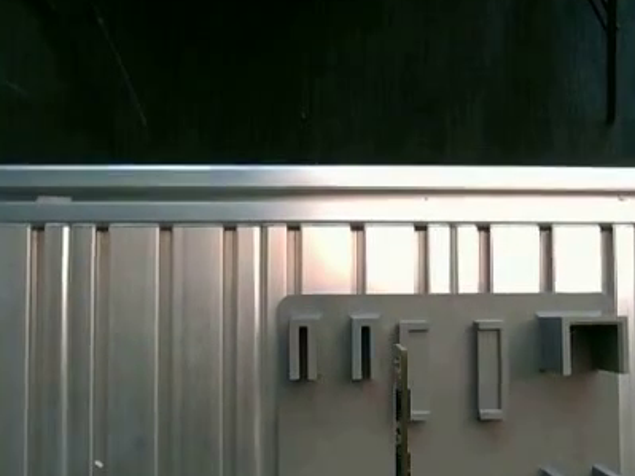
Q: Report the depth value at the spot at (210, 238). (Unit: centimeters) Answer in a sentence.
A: I'd say 40 centimeters.
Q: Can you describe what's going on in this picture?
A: A grey board with several raised holders and slots rests on a silvery metal surface with long grooves. A thin upright piece sits in front of one of the holders, seen nearly edge-on. Beyond the metal surface's edge, the background is very dark.
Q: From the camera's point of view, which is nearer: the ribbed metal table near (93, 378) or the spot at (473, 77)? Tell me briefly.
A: The ribbed metal table near (93, 378).
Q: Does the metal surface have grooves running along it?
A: Yes, the metal surface has a row of long parallel grooves.
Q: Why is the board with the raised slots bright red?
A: It isn't red; the board with the raised slots is grey.
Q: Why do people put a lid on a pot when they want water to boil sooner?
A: A lid traps heat and steam, so the water warms up faster.
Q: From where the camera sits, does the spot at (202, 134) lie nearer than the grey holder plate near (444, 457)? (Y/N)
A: N
